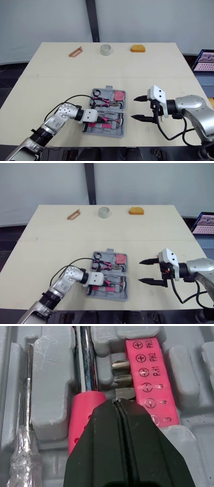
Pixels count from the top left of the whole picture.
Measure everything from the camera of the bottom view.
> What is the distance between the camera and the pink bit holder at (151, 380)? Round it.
About 0.11 m from the camera.
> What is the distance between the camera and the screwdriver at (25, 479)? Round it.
About 0.10 m from the camera.
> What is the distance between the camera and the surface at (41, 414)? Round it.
About 0.11 m from the camera.
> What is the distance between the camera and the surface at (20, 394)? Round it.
About 0.12 m from the camera.
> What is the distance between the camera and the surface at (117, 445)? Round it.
About 0.07 m from the camera.
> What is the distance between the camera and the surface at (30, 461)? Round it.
About 0.11 m from the camera.
